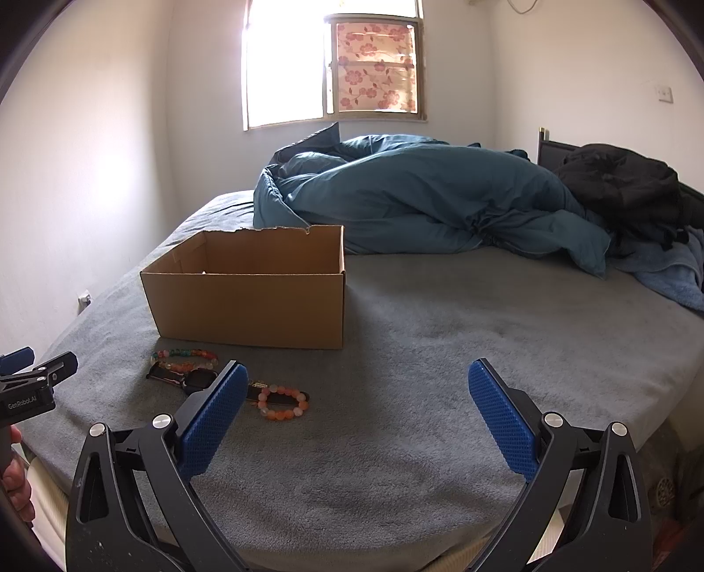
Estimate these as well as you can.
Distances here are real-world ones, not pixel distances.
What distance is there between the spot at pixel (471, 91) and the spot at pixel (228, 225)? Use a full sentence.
The vector from the spot at pixel (471, 91) to the spot at pixel (228, 225) has a length of 2086 mm.
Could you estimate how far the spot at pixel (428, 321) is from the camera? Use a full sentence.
The spot at pixel (428, 321) is at a depth of 403 mm.
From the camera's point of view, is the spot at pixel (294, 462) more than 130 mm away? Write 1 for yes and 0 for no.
1
